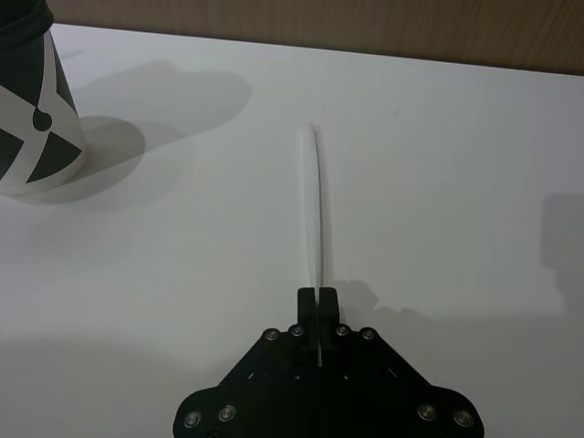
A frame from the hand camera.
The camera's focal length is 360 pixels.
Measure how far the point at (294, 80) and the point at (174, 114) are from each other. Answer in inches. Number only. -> 4.4
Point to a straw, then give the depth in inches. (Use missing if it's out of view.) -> (316, 200), 9.0 in
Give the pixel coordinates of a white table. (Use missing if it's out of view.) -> (455, 183)
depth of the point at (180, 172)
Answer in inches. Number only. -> 9.5
